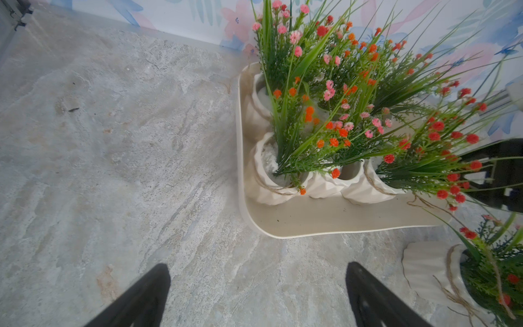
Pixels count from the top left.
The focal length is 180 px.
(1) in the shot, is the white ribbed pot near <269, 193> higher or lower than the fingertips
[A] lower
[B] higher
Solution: B
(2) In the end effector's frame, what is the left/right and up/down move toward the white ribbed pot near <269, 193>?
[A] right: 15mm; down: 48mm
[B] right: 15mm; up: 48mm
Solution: A
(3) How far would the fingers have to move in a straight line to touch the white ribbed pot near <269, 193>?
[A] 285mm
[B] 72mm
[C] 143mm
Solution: C
